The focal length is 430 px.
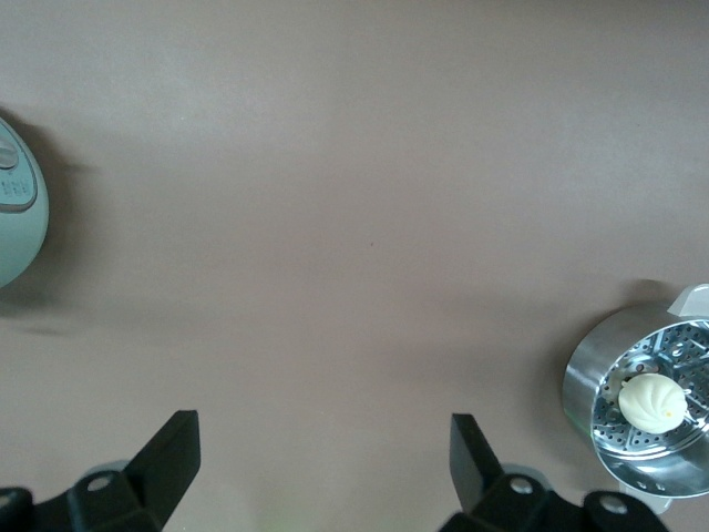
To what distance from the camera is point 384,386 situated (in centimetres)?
59.4

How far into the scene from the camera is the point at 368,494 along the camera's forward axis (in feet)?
2.068

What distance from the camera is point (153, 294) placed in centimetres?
56.5

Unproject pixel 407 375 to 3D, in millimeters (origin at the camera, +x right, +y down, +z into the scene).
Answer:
(69, 148, 591)

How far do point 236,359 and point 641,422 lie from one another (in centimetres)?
54.8

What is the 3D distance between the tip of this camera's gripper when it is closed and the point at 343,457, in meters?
0.501

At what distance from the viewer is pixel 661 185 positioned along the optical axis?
1.764ft

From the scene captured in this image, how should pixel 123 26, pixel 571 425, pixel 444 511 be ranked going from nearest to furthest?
1. pixel 123 26
2. pixel 571 425
3. pixel 444 511

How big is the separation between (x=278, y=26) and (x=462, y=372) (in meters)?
0.498

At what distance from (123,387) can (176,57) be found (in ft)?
1.445

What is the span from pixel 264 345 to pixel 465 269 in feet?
0.942

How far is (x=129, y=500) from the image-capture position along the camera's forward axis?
10.5 centimetres

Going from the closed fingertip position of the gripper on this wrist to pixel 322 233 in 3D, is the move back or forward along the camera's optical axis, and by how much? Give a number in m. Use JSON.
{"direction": "forward", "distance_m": 0.385}

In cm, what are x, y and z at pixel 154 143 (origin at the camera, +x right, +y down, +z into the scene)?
(-25.0, -15.3, 52.5)

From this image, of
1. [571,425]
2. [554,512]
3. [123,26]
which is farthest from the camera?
[571,425]

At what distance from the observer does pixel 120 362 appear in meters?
0.585

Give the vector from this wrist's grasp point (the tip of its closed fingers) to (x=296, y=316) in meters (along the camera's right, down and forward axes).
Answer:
(-0.070, 0.005, 0.408)

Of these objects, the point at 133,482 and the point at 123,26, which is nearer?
the point at 133,482

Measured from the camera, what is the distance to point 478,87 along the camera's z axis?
513 mm

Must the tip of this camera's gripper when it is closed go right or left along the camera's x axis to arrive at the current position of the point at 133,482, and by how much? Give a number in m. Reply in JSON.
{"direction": "left", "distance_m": 0.049}

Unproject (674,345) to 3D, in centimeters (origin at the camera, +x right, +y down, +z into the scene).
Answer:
(43.2, 10.6, 57.9)

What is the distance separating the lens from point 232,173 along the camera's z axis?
53.3 cm

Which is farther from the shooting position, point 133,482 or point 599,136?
point 599,136

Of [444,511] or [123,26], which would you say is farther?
[444,511]

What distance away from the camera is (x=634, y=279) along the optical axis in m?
0.563

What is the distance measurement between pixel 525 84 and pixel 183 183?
1.433 feet

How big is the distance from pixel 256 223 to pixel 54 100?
28.2 cm
